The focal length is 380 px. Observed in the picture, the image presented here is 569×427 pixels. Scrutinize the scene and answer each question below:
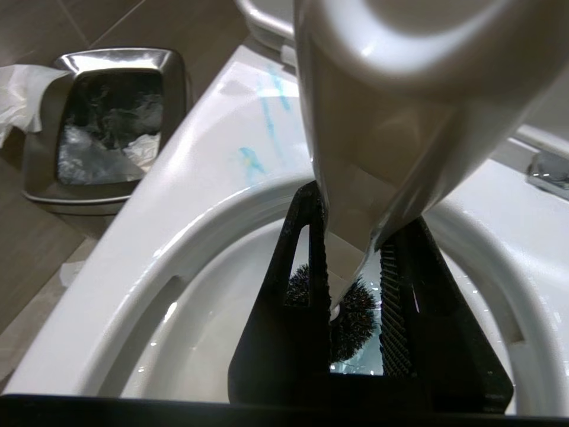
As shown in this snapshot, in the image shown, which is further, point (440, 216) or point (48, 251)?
point (48, 251)

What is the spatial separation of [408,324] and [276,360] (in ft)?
0.091

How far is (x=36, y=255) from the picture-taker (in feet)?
2.141

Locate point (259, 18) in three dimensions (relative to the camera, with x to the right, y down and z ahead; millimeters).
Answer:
(-19, -149, 291)

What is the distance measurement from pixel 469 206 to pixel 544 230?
0.055 m

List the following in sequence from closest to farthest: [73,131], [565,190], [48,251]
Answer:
1. [565,190]
2. [73,131]
3. [48,251]

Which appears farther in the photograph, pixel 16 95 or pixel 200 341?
pixel 16 95

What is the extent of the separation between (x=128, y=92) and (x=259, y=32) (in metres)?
0.299

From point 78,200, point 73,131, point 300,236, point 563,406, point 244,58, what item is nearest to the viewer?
point 300,236

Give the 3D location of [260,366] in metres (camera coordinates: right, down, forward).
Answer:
(-0.004, 0.028, 0.070)

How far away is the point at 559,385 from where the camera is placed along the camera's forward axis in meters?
0.224

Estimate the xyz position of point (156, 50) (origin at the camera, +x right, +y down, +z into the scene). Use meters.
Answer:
(-0.165, -0.211, 0.502)

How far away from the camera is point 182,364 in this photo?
0.327 meters

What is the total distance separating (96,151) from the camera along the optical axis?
19.80 inches

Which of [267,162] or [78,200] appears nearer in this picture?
[267,162]

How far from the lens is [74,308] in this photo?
25.7 centimetres

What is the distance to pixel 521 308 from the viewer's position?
257 mm

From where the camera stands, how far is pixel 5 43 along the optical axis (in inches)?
18.03

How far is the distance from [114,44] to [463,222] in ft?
1.804

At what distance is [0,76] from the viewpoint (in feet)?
1.524

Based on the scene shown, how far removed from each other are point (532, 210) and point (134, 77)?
48.6 centimetres

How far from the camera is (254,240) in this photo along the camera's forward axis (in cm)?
33.3

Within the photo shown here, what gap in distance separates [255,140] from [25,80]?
0.338 m
